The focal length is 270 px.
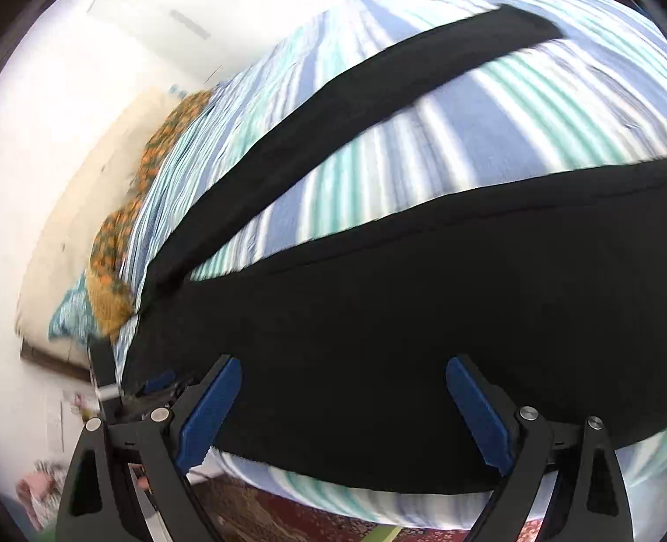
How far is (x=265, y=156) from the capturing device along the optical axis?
326 mm

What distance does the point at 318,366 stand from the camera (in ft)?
0.497

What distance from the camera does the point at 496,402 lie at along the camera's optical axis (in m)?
0.068

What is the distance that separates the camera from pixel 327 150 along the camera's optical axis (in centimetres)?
25.8

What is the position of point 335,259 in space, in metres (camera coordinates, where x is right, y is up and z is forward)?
(0.002, 0.007, 0.179)

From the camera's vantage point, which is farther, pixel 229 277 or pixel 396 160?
pixel 229 277

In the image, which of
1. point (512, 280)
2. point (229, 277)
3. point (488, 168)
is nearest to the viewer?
point (512, 280)

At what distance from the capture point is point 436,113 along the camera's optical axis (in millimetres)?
187

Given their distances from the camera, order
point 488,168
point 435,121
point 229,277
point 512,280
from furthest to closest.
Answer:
point 229,277 > point 435,121 > point 488,168 > point 512,280

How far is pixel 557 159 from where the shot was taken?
0.354 feet

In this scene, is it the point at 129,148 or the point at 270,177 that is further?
the point at 129,148

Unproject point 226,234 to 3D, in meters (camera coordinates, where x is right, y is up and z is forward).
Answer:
(-0.143, 0.050, 0.339)

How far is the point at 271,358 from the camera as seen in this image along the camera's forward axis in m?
0.177

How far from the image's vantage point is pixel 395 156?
199mm

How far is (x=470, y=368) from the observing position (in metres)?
0.088

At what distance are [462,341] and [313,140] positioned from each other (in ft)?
0.833

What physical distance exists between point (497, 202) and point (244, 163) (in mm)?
356

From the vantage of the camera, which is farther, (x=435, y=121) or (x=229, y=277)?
(x=229, y=277)

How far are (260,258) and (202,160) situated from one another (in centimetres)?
58.6

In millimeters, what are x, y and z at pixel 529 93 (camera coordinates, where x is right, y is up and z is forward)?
(149, 140, 131)

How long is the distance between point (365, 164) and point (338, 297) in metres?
0.123

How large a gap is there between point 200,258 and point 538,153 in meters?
0.413

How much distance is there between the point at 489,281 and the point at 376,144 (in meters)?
0.166
